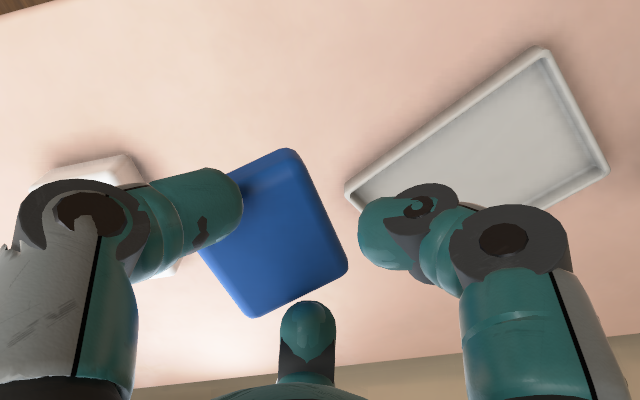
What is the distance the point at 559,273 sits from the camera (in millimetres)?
66

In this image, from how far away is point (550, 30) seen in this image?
0.415 m

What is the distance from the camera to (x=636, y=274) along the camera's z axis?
0.642 meters

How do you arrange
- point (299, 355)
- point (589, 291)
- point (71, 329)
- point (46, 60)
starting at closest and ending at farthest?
point (71, 329) → point (299, 355) → point (46, 60) → point (589, 291)

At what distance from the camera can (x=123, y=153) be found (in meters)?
0.513

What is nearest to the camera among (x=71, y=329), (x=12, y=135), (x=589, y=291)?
(x=71, y=329)

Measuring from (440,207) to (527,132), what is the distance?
469mm

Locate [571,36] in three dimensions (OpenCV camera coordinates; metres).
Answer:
(0.293, -0.191, 0.419)

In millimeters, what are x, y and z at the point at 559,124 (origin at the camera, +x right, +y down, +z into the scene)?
(317, -100, 475)

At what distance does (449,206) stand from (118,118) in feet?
1.664

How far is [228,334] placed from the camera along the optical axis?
0.758 m

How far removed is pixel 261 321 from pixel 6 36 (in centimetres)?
59.3

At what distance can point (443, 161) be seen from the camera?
20.01 inches

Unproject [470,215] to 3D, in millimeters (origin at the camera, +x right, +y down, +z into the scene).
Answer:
(36, 4, 87)

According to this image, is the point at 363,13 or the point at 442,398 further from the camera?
the point at 442,398

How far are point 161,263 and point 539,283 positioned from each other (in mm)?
80

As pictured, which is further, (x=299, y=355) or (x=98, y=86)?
(x=98, y=86)

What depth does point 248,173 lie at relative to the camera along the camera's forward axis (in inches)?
5.02

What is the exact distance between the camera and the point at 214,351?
79.4 centimetres

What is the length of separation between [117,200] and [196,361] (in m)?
0.859

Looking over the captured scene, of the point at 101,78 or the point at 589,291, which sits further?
the point at 589,291

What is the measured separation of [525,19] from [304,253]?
0.426 metres

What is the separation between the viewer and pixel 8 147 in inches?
20.08
